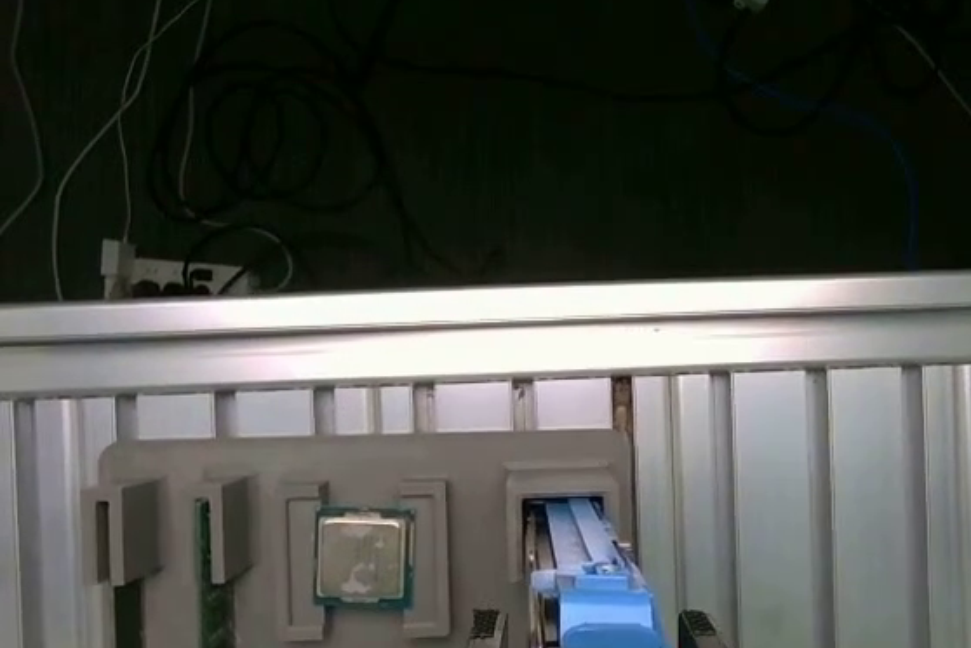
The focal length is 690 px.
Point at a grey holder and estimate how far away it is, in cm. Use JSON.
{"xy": [470, 467], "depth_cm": 26.7}
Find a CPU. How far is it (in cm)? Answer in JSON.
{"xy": [364, 558], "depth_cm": 25.4}
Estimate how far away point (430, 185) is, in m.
1.10
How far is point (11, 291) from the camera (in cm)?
110.1
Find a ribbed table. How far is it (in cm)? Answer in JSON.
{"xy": [837, 467], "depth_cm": 28.0}
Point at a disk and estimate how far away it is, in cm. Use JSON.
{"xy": [582, 546], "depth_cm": 17.6}
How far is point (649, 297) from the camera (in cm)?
27.7
